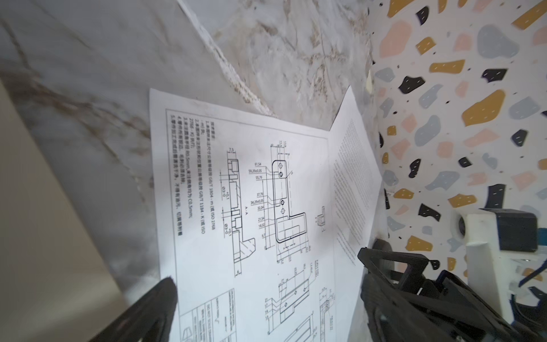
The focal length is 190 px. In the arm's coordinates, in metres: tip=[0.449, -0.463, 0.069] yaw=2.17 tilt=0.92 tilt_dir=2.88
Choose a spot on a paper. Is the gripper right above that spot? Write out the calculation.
Paper: at (266, 188)
Where the gripper would land: (213, 264)
Offset right in the image ≈ 0.049 m
Offset up in the image ≈ 0.050 m
Image right, in the arm's axes = (cos(yaw), sin(yaw)) = (cos(2.17), sin(2.17)) = (-0.564, 0.826)
Image up, in the arm's axes = (-sin(yaw), cos(yaw)) = (-0.826, -0.564)
Move = offset right × image right + offset up × image up = 0.049 × (-0.564, 0.826) + 0.050 × (-0.826, -0.564) = (-0.069, 0.012) m
Goal = tip + move = (0.449, -0.463) + (-0.069, 0.012) = (0.380, -0.451) m
Distance to move = √((-0.069)² + 0.012²) = 0.070 m
Lined up (within 0.02 m)? 0.070 ≥ 0.02, so no
